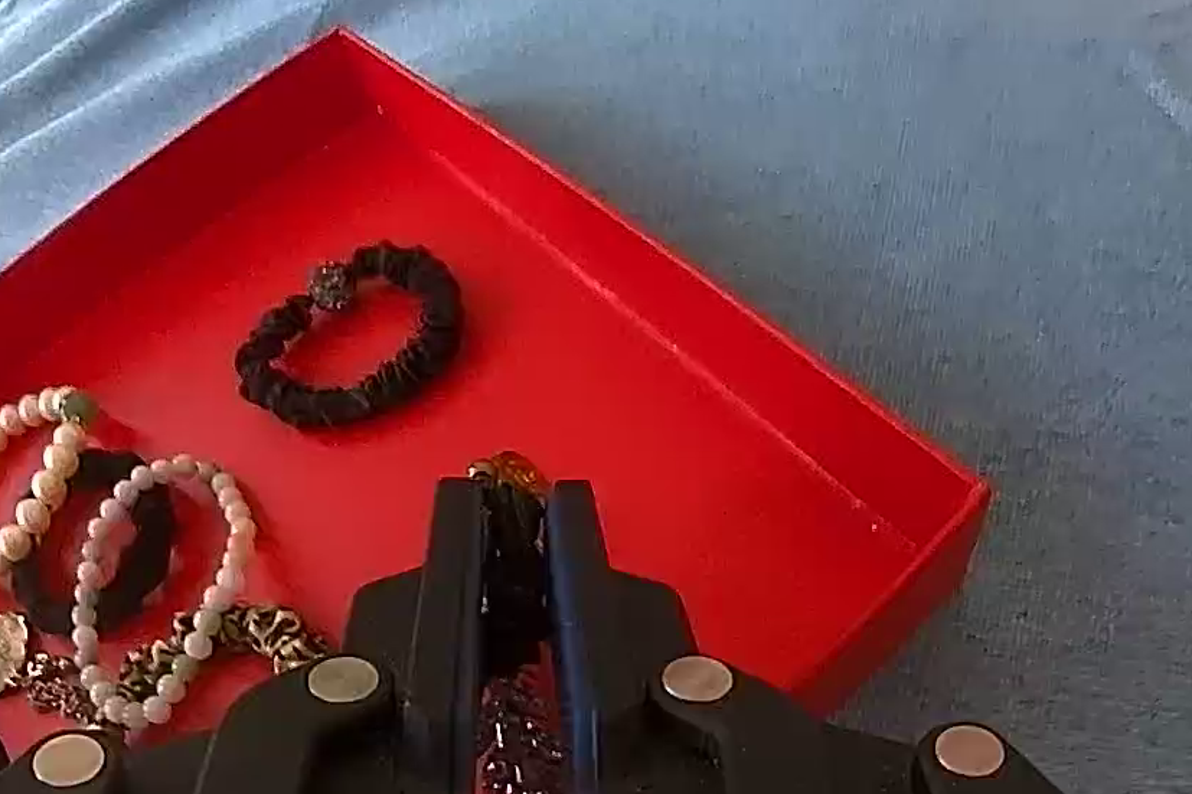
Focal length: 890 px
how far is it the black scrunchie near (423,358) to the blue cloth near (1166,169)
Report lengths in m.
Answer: 0.189 m
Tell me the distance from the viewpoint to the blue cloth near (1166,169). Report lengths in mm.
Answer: 169 mm
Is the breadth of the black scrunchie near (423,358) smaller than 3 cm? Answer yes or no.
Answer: No
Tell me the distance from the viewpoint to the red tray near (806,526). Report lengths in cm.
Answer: 15.3 cm
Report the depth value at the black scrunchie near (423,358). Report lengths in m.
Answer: 0.204 m
